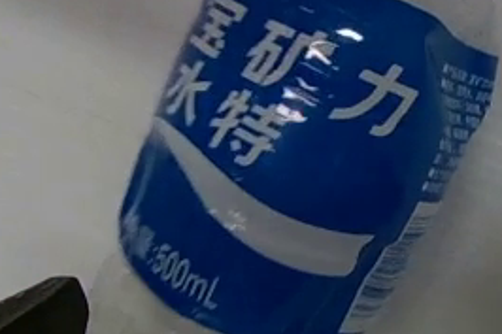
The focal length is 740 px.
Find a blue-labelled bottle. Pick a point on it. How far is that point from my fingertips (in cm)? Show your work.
Where the fingertips would meet: at (303, 306), depth ≈ 14.9 cm
Blue-labelled bottle: at (327, 91), depth ≈ 13.3 cm
Ahead = object depth − fingertip depth = 13.3 − 14.9 = -1.6 cm
Right of the fingertips ≈ 0.5 cm
Down from the fingertips ≈ -4.0 cm
Distance = √(ahead² + right² + down²) = √((-1.6)² + 0.5² + (-4.0)²) = 4.3 cm
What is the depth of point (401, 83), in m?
0.136
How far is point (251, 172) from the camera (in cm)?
13.7
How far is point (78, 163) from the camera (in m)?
0.216
